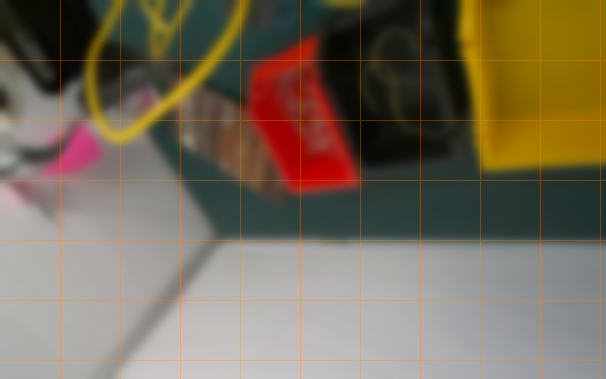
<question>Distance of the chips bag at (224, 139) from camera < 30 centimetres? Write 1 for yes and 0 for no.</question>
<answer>0</answer>
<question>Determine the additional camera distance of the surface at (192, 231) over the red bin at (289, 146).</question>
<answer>36.7 centimetres</answer>
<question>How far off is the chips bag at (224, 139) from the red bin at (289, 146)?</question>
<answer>15.1 centimetres</answer>
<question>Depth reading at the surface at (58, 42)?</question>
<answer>22.0 centimetres</answer>
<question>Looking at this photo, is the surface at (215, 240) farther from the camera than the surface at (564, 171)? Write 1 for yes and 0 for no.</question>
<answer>1</answer>
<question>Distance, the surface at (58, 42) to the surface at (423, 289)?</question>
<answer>52.7 centimetres</answer>
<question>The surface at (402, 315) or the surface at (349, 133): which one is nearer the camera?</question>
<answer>The surface at (349, 133)</answer>
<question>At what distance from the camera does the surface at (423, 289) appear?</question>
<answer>52.7 centimetres</answer>
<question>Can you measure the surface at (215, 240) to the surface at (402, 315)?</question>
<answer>56.7 centimetres</answer>
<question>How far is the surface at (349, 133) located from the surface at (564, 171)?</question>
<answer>23.5 centimetres</answer>
